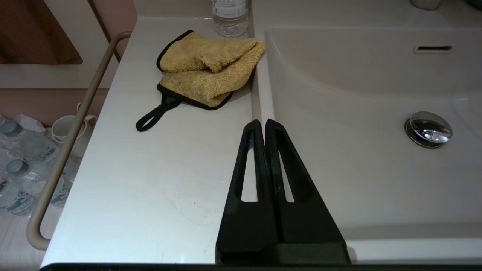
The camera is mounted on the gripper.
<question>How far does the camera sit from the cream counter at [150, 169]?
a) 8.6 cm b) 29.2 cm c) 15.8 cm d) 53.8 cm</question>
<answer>b</answer>
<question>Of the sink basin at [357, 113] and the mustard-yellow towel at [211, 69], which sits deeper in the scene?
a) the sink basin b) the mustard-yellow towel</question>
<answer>a</answer>
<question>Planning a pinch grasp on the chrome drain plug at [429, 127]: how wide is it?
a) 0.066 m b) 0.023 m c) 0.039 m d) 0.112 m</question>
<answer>a</answer>
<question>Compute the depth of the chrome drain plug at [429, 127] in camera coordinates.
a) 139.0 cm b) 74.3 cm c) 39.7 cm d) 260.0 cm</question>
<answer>c</answer>
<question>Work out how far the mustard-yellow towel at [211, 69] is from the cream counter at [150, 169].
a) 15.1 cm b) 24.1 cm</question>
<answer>a</answer>
